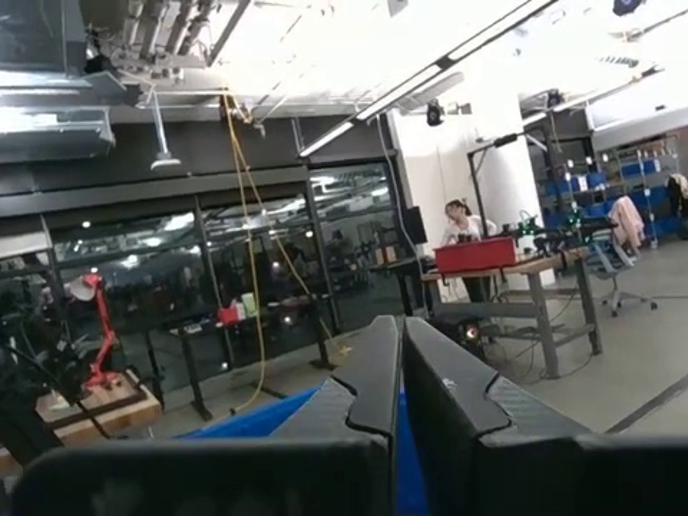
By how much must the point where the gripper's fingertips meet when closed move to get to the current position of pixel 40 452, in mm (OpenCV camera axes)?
(-414, 238, 521)

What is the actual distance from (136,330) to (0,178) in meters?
1.776

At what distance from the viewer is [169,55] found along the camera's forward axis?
348.7cm

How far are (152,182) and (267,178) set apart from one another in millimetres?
1186

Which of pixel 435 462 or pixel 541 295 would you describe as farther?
pixel 541 295

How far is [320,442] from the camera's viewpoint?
0.119 feet

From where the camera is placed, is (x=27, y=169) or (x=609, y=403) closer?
(x=609, y=403)

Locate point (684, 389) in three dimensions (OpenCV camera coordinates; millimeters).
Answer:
(2068, 797, 2731)

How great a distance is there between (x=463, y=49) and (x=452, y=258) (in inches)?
62.53

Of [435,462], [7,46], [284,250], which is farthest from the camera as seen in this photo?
[284,250]

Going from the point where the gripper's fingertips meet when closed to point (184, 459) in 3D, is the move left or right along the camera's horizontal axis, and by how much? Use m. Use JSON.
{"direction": "left", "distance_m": 0.027}

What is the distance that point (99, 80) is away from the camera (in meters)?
3.259

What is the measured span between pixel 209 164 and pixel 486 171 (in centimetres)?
288.7

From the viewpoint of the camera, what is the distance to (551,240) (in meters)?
3.761

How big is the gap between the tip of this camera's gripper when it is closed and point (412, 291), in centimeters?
480.2

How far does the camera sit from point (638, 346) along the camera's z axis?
3596 millimetres

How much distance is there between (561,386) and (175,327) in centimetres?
345.0

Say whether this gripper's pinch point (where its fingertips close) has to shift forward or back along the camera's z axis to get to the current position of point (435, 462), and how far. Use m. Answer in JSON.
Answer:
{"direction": "back", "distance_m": 0.030}

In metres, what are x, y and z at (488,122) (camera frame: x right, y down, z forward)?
(1.705, -1.602, 5.435)

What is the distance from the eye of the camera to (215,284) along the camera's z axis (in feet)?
16.127

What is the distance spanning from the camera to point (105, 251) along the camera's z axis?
14.983 ft

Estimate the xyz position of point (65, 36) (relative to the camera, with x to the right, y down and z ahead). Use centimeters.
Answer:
(-148.2, -117.9, 252.1)

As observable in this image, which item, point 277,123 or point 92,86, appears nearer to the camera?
point 92,86

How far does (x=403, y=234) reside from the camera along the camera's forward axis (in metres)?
4.670

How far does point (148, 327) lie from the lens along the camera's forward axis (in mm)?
4621

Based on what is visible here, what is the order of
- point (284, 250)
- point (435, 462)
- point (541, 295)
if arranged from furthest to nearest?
1. point (284, 250)
2. point (541, 295)
3. point (435, 462)

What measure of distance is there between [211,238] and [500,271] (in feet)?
9.785
